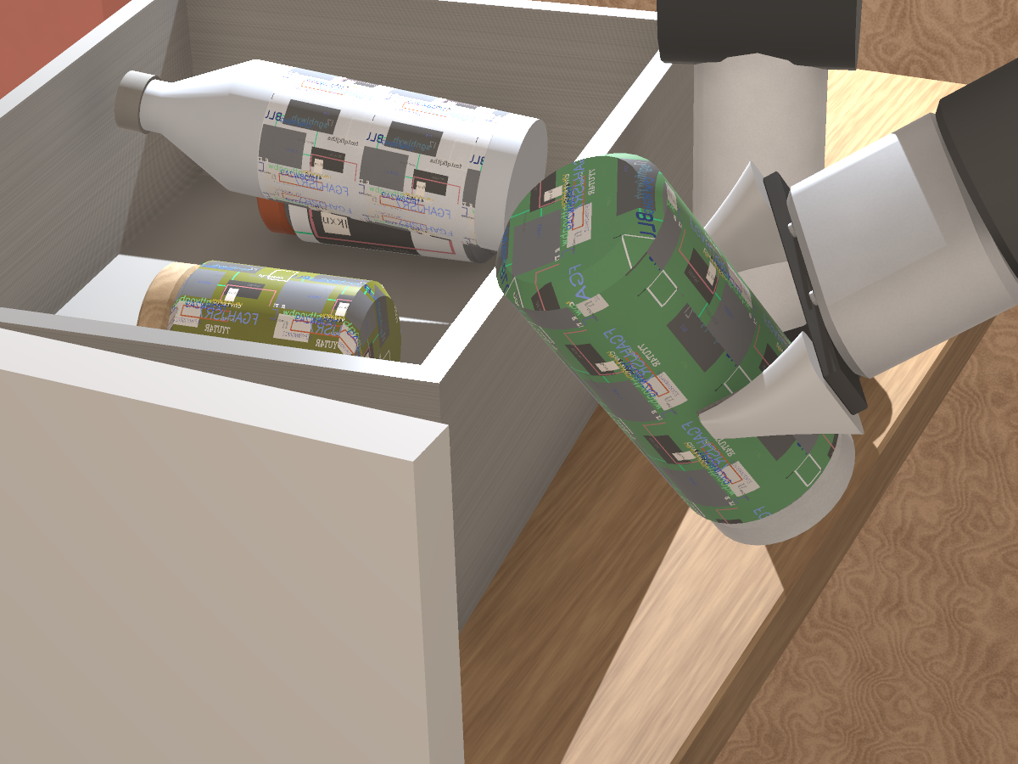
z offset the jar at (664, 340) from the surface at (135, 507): 10.4 centimetres
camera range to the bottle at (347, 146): 115.9 centimetres
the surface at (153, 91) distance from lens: 120.6 centimetres
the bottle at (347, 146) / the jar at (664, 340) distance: 42.8 centimetres
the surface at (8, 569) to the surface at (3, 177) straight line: 49.2 centimetres
